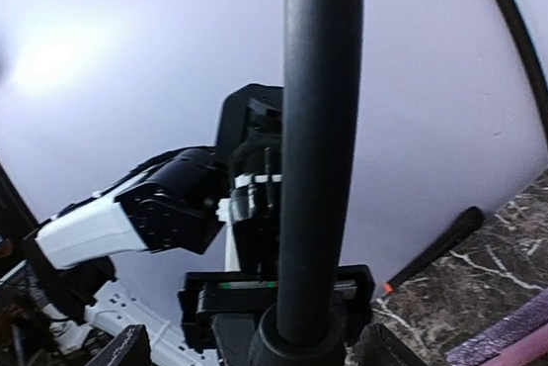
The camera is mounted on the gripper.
If the pink-purple microphone @ (528, 329) were knocked directly away from the thin black pole @ (317, 132), would it slide toward the right or left edge of the picture?
Right
If the camera faces along -z, as in OpenGL, which would have the smaller z coordinate, the thin black pole @ (317, 132) or the pink-purple microphone @ (528, 329)?
The pink-purple microphone
Which side of the pink-purple microphone @ (528, 329), left or right in the camera view, faces away from the thin black pole @ (317, 132)?
Right
If the pink-purple microphone @ (528, 329) and the thin black pole @ (317, 132) swapped places, would the pink-purple microphone @ (528, 329) end up farther from the camera than it is now?
No
